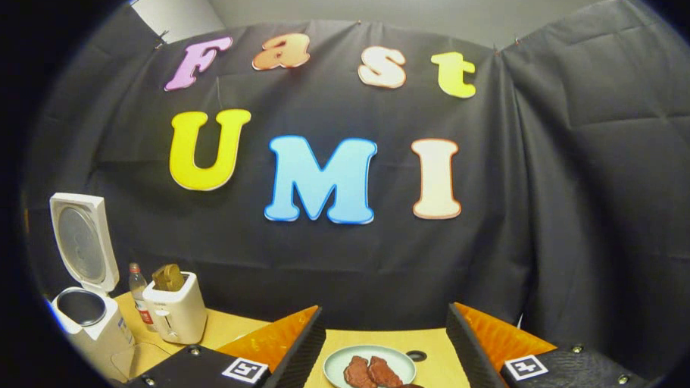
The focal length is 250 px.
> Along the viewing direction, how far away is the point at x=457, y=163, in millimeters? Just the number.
768
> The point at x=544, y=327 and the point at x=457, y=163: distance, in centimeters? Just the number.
74.0
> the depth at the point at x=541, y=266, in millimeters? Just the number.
585
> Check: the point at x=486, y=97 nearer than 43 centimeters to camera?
no
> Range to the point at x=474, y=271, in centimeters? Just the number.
72.2
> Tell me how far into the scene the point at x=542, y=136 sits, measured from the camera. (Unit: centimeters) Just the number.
65.2
